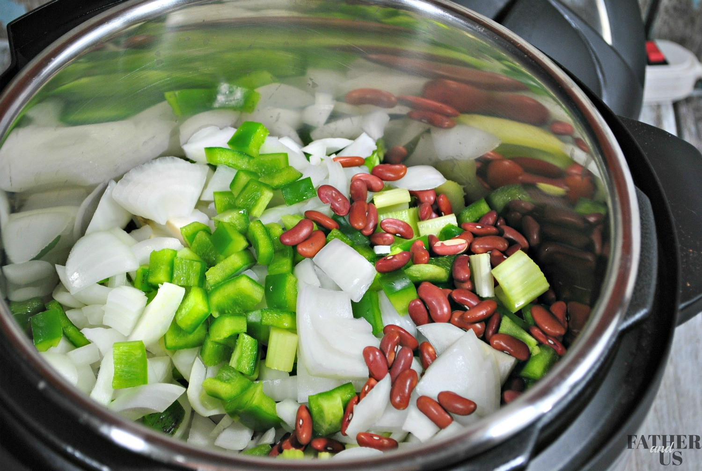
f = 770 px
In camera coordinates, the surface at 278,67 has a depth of 351 mm.
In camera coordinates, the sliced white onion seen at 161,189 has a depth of 330 mm.
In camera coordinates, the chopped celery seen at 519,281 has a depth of 318 mm.
